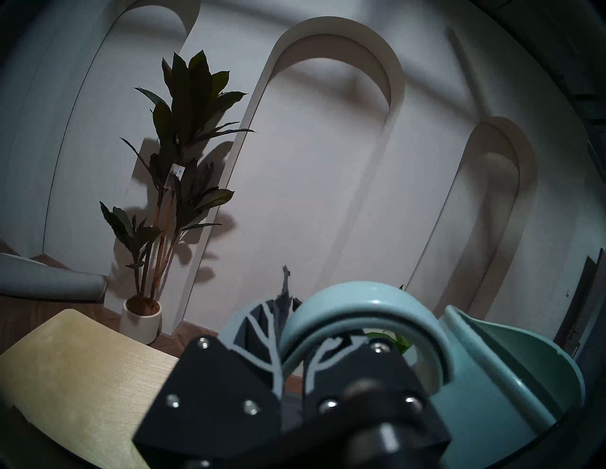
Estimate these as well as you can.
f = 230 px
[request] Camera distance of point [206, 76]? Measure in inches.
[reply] 34.2 inches
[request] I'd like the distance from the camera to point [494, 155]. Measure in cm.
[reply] 162.1 centimetres
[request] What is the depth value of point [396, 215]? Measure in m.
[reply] 1.419 metres
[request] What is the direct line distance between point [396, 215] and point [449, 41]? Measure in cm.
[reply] 128.3 centimetres
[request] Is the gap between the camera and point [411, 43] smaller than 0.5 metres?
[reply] no
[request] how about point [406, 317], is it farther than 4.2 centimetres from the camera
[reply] yes
